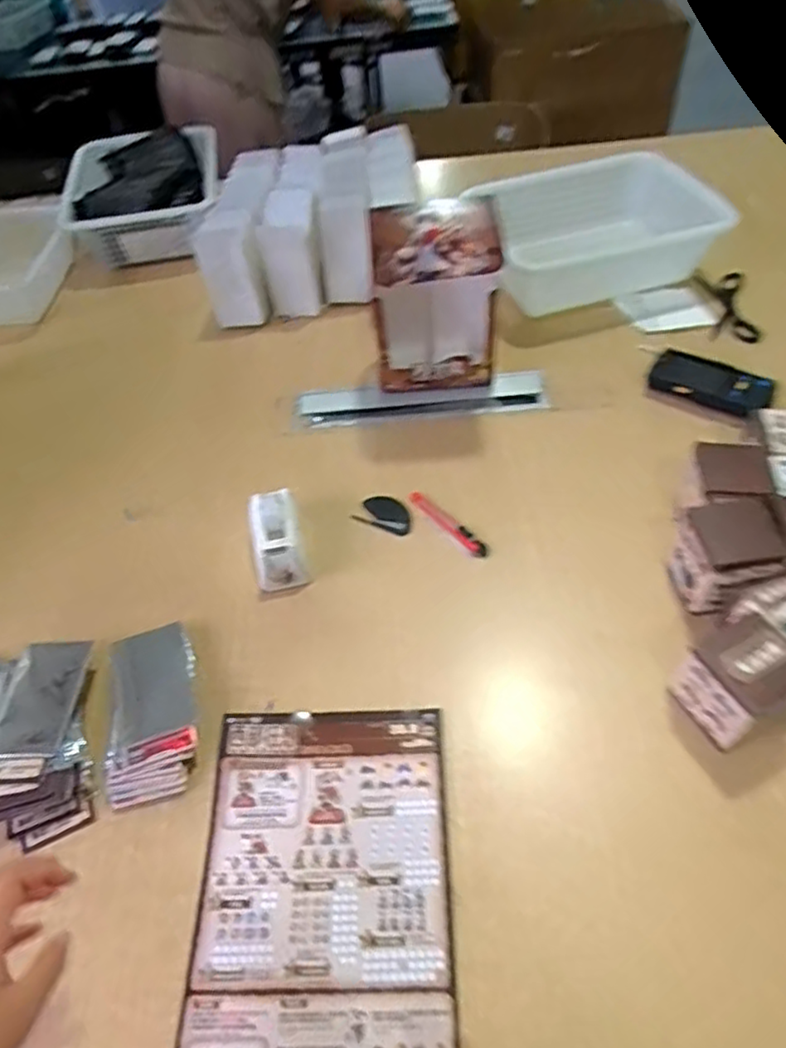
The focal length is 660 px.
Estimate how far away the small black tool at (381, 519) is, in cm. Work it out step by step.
Opposite edges: (361, 506), (412, 525)
Real span across the line of sight ≈ 6.5 cm
Apparent span = √((412 − 361)² + (525 − 506)²) = 54 px
Depth = focal length × real span / apparent span = 660 × 6.5 / 54 = 79.4 cm
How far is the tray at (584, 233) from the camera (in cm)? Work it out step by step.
Opposite edges: (502, 271), (739, 216)
Real span across the line of sight ≈ 38.6 cm
Apparent span = √((739 − 502)² + (271 − 216)²) = 243 px
Depth = focal length × real span / apparent span = 660 × 38.6 / 243 = 104.8 cm
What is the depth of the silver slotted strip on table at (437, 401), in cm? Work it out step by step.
Opposite edges: (296, 409), (545, 389)
Real span across the line of sight ≈ 34.1 cm
Apparent span = √((545 − 296)² + (409 − 389)²) = 250 px
Depth = focal length × real span / apparent span = 660 × 34.1 / 250 = 90.0 cm
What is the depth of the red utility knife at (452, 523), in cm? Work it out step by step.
Opposite edges: (411, 493), (487, 556)
Real span across the line of sight ≈ 11.5 cm
Apparent span = √((487 − 411)² + (556 − 493)²) = 99 px
Depth = focal length × real span / apparent span = 660 × 11.5 / 99 = 76.7 cm
